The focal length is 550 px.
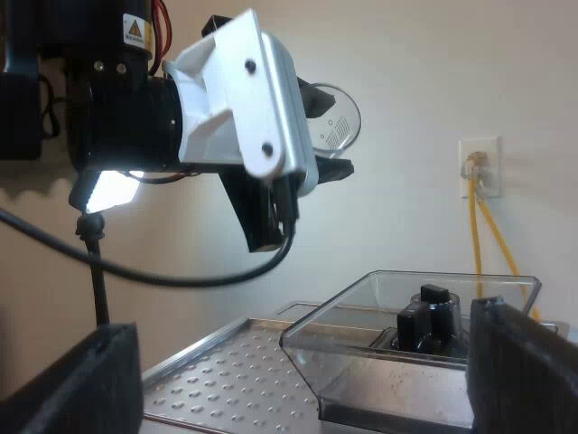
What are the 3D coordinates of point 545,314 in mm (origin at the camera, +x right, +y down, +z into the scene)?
(483, 169, 1080)

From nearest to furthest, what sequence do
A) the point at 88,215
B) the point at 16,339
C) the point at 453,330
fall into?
the point at 453,330, the point at 88,215, the point at 16,339

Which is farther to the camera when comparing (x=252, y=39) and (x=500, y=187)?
(x=500, y=187)

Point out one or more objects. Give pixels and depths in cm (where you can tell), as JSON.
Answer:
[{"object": "measuring glass", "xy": [339, 117]}, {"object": "bean hopper", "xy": [361, 339]}, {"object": "yellow cable", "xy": [477, 226]}, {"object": "black knob", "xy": [426, 323], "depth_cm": 36.5}, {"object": "wall socket", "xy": [479, 165], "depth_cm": 111.6}, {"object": "espresso machine", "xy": [225, 380], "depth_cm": 41.8}]

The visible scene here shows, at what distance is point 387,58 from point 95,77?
0.96m

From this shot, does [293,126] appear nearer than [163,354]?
Yes

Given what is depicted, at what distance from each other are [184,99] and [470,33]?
942 millimetres

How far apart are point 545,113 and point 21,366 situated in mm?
1934

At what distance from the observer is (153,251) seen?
1.56m

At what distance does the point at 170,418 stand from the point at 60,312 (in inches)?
66.02

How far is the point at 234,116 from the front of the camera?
0.28 m

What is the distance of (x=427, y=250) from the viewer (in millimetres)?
1169

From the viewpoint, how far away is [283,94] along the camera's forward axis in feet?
0.90

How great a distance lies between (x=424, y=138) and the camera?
1159 mm

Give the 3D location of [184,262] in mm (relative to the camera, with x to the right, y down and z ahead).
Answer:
(-308, 97, 1510)

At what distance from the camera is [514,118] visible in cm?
108.4

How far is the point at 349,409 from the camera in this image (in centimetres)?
33.3

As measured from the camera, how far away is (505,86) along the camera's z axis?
3.563 feet
